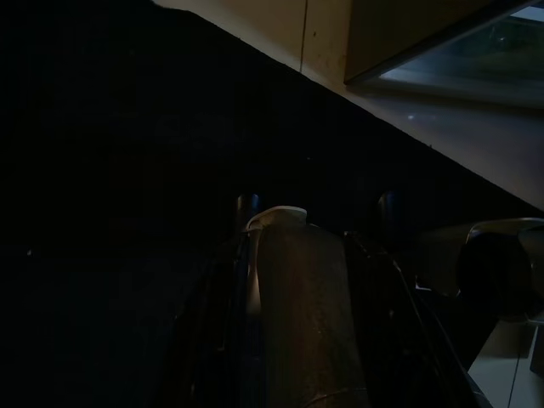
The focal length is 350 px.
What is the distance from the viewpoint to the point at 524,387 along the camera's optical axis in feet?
2.68

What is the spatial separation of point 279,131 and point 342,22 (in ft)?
0.75

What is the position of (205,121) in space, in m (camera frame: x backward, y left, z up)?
(-0.612, 0.127, 0.141)

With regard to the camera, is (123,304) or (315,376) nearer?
(315,376)

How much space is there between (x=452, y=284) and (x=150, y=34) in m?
0.60

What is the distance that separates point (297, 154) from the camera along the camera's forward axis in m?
0.65

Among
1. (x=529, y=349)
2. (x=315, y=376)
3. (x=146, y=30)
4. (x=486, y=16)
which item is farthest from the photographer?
(x=529, y=349)

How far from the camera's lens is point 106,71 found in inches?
22.75

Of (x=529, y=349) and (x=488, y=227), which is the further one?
(x=529, y=349)

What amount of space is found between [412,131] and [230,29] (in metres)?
0.39

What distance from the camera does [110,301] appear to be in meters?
0.62

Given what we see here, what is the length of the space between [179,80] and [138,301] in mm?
403

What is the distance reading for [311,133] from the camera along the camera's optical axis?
2.117 feet

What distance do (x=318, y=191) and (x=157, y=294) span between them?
35.5cm

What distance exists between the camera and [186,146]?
2.009 ft

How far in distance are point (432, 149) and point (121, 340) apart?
70.4cm

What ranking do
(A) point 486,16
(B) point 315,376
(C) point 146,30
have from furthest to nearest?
(C) point 146,30
(A) point 486,16
(B) point 315,376

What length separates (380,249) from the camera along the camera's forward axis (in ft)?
0.29

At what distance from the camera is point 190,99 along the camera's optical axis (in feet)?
1.98

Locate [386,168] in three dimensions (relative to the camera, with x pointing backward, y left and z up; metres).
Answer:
(-0.679, -0.217, 0.064)

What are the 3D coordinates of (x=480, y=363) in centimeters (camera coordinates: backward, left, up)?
(-76.1, -45.6, -36.3)

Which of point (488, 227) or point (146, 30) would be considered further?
point (146, 30)

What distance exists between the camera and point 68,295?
1.984ft
